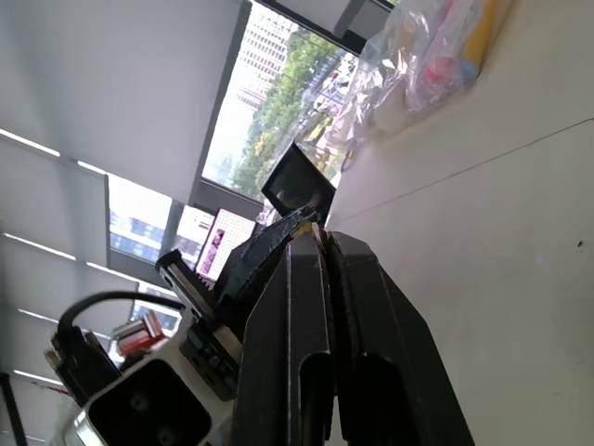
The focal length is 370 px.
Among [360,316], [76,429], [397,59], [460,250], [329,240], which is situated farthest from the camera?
[397,59]

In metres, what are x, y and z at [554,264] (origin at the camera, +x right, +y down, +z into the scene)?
(0.168, 0.026, 0.233)

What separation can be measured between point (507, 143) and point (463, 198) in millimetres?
61

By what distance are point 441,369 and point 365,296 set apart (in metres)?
0.017

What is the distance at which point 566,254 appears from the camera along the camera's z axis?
0.227 m

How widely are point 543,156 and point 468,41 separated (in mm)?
174

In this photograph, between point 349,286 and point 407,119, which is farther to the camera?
point 407,119

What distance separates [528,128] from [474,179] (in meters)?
0.062

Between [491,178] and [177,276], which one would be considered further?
[491,178]

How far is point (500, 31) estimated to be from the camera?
15.58 inches

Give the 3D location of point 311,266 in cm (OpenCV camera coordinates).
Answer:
(0.4, 0.9, 7.5)

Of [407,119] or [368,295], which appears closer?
[368,295]

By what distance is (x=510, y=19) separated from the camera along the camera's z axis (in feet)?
1.271

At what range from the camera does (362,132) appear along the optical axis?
58.7cm

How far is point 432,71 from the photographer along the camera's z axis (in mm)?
399

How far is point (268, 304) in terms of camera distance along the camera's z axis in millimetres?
70

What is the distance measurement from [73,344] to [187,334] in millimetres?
49

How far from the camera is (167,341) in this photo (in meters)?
0.165

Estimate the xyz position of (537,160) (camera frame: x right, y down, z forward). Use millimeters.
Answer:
(189, -49, 280)

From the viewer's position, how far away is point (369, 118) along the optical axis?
540mm

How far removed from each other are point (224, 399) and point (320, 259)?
4.41 inches

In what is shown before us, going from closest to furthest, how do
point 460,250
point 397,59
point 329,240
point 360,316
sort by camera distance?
point 360,316 < point 329,240 < point 460,250 < point 397,59

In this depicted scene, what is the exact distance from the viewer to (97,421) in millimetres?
132
